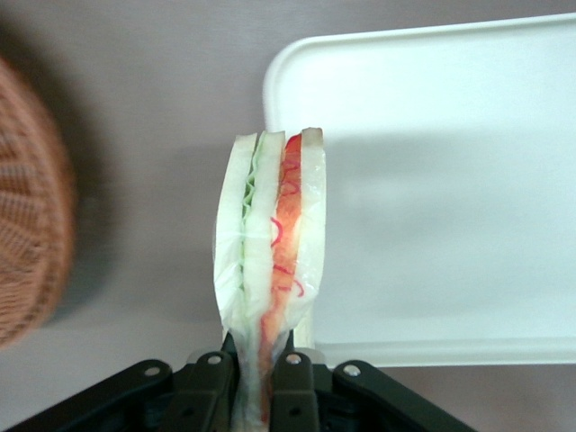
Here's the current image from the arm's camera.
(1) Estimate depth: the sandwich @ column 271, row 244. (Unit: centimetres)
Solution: Roughly 12.6 cm from the viewpoint.
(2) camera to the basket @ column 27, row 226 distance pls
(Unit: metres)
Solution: Somewhere near 0.273 m.
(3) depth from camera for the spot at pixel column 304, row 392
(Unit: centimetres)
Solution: Its depth is about 9.3 cm.
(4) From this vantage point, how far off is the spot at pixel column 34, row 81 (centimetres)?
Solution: 24.6 cm, roughly.
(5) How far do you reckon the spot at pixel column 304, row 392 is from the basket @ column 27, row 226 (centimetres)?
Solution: My estimate is 28.0 cm.
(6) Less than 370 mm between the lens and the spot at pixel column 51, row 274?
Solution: yes
